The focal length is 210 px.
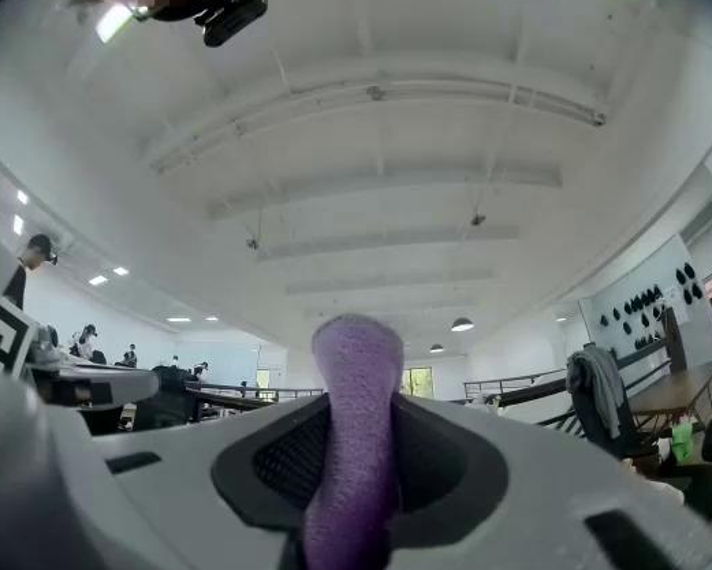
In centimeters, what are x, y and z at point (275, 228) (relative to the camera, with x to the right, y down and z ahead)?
(-148.7, -104.4, 361.6)

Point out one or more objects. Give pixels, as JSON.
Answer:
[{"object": "purple cloth", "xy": [353, 455]}]

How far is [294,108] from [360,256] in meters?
2.99

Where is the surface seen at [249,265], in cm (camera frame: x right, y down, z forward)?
(-251.3, -46.6, 454.6)

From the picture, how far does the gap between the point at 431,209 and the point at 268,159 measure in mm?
2606

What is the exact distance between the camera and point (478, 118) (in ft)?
6.08

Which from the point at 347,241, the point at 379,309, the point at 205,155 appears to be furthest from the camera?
the point at 379,309

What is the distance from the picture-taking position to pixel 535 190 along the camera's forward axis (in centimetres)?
263.8

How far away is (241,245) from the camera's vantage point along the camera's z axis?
3.87 meters

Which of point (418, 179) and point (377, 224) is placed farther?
point (377, 224)

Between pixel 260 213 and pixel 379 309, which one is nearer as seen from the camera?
pixel 260 213

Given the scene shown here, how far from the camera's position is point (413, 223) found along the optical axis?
11.777 feet

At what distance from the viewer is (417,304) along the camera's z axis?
594.4cm

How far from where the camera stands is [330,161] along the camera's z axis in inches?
99.66

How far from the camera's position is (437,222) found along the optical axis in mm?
3534

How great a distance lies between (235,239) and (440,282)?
4727 mm

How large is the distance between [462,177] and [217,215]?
3.92 metres

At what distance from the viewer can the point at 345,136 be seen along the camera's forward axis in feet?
7.22
